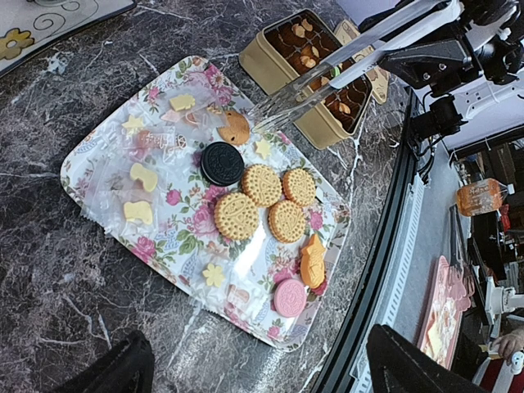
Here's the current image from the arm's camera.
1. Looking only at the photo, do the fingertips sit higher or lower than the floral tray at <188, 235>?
lower
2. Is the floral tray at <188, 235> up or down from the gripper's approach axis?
down
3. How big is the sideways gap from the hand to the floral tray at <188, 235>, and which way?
left: 64 millimetres
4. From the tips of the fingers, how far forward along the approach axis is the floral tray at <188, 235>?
154 millimetres
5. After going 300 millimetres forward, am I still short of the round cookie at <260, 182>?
no
